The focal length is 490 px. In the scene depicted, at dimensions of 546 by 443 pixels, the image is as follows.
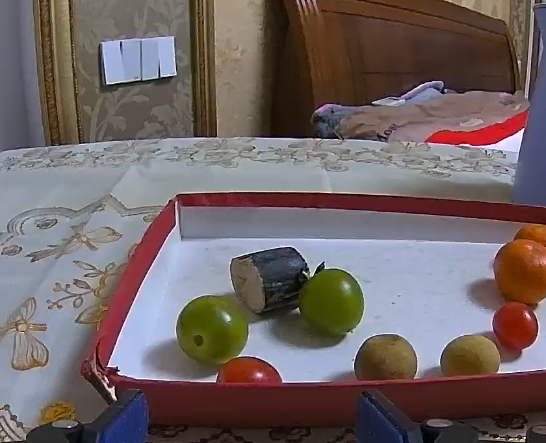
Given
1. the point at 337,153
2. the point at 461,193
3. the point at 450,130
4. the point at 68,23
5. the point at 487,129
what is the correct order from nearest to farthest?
the point at 461,193
the point at 337,153
the point at 68,23
the point at 450,130
the point at 487,129

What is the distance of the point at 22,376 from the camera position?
21.5cm

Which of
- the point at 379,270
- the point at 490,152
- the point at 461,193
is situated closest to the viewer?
the point at 379,270

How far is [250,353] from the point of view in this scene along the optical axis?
24.5 cm

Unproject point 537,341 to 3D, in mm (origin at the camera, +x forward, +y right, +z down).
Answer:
(251, 158, 67)

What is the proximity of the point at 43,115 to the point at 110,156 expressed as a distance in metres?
0.365

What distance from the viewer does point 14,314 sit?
10.66 inches

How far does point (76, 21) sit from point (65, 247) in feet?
2.197

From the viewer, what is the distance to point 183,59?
104.6cm

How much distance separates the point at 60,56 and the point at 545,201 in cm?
82.6

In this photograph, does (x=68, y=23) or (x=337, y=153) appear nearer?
(x=337, y=153)

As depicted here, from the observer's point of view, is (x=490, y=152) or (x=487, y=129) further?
(x=487, y=129)

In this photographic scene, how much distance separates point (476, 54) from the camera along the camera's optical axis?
2.001m

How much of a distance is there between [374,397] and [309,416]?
0.075 meters

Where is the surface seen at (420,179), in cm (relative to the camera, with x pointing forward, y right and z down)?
(52.8, 16.4, -4.9)

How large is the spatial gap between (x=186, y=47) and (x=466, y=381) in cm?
101.1

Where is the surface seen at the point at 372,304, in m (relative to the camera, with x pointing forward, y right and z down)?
(0.287, 0.060, 0.049)

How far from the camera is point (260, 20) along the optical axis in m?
1.226

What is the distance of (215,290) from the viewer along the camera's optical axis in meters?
0.299

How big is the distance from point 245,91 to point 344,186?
83.1cm

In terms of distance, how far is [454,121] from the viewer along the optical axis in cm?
128.4

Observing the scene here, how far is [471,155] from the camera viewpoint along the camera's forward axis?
645mm

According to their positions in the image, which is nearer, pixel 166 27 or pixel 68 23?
pixel 68 23
